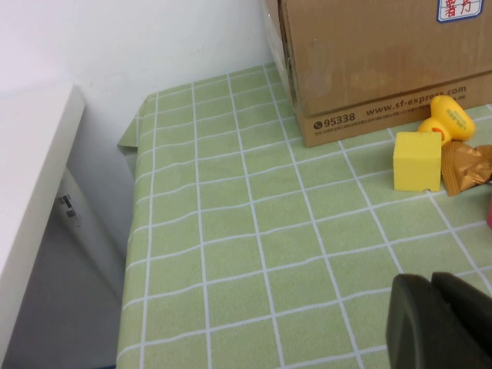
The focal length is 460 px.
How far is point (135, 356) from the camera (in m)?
0.338
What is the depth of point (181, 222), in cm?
43.2
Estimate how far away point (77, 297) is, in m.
0.913
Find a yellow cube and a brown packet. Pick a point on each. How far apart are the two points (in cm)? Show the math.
Yellow cube: pixel (417, 149), depth ≈ 38.4 cm
Brown packet: pixel (465, 164), depth ≈ 38.8 cm
Offset in the image plane ≈ 4.2 cm
Depth offset = 38.8 − 38.4 = 0.4 cm
Straight-line distance = √(offset in the image plane² + depth offset²) = √(4.2² + 0.4²) = 4.2 cm
